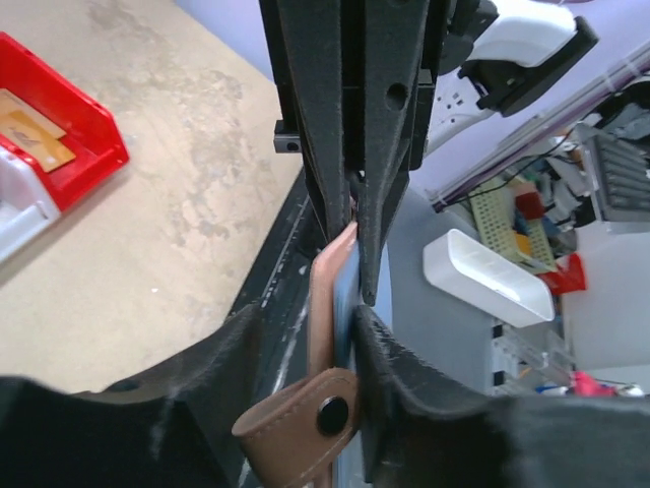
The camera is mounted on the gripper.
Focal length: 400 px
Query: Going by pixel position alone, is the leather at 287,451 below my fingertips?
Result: Yes.
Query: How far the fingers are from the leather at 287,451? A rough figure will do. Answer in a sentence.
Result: The separation between the fingertips and the leather at 287,451 measures 6 centimeters.
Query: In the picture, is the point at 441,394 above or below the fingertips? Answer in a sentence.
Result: The point at 441,394 appears below the fingertips in the picture.
